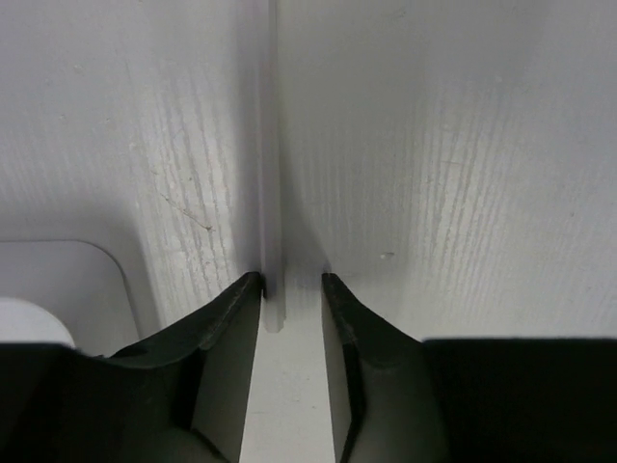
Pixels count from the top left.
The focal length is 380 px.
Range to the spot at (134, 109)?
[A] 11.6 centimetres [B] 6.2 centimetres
A
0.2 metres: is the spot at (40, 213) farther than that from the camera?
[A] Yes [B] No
B
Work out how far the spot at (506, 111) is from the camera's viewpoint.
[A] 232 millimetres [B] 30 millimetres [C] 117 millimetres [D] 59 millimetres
C
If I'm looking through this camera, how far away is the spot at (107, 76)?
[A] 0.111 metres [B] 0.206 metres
A
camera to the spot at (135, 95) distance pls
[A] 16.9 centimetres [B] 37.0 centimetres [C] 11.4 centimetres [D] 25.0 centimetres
C
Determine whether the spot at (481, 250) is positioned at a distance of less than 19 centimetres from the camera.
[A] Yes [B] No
A
